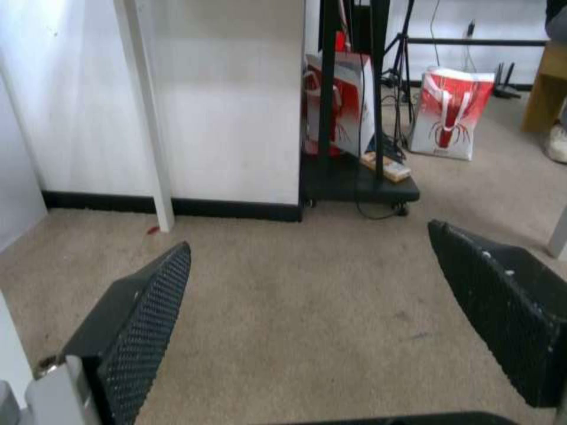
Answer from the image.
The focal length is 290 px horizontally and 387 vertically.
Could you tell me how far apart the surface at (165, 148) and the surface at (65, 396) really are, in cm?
From the surface at (165, 148) to the surface at (65, 396) it is 94.8 cm.
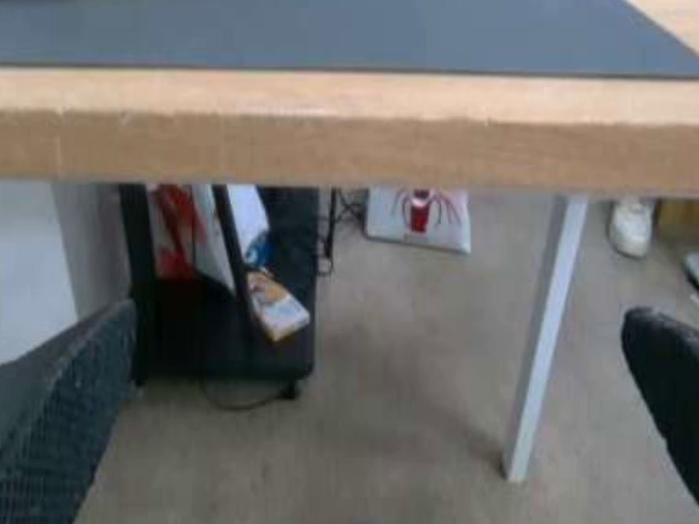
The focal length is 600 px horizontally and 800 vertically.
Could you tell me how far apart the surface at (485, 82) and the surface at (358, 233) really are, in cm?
From the surface at (485, 82) to the surface at (358, 233) it is 147.2 cm.
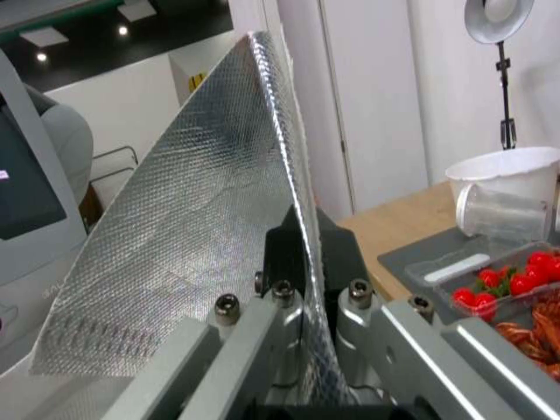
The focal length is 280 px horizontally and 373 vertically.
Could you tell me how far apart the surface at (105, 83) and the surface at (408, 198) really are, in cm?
From the surface at (105, 83) to the surface at (408, 198) it is 333.4 cm.
